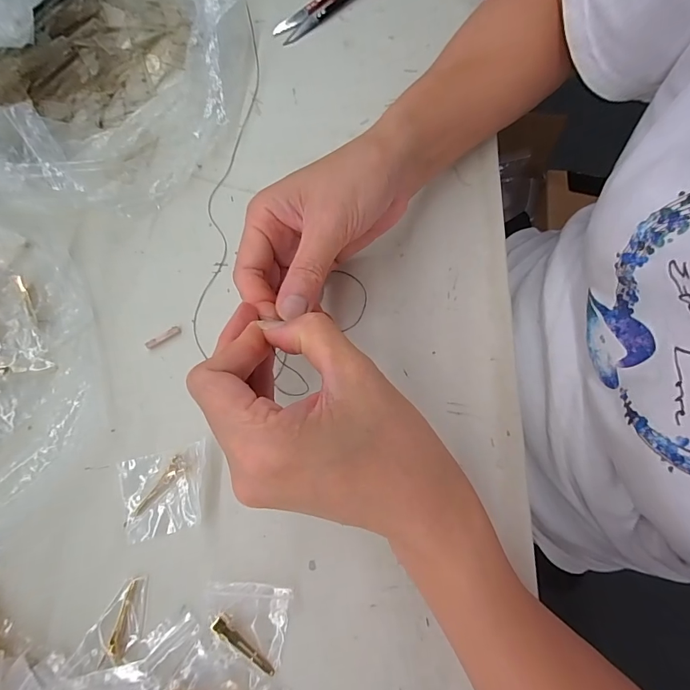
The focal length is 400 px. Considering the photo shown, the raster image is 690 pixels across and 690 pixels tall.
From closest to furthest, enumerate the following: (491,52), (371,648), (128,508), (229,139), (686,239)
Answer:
1. (686,239)
2. (371,648)
3. (128,508)
4. (491,52)
5. (229,139)

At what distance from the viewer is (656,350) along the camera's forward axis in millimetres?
228

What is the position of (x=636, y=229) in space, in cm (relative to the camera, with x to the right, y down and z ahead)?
(16.6, -6.6, 22.8)

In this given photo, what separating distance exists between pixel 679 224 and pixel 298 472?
0.739 feet

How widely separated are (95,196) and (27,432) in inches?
6.76

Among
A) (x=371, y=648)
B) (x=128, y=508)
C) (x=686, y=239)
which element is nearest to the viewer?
(x=686, y=239)

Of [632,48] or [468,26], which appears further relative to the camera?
[468,26]

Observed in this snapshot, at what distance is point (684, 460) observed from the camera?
19.6 cm

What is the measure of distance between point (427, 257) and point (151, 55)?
0.30 metres

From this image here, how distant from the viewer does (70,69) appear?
348 mm

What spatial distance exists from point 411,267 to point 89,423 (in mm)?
245

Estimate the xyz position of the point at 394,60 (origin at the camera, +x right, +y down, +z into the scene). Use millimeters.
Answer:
(44, -251, 360)

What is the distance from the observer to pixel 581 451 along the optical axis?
0.31m

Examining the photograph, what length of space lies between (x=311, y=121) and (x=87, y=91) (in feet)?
0.62

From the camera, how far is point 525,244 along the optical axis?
43.9 centimetres

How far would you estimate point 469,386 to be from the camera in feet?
0.89

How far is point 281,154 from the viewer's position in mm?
331

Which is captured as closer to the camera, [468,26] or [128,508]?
[128,508]

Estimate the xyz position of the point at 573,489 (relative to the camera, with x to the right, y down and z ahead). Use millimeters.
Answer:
(183, 116, 318)

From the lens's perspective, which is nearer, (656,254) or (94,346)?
(656,254)

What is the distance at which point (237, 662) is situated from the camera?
0.733 ft

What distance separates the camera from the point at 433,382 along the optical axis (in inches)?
10.72

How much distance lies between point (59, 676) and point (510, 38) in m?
0.47
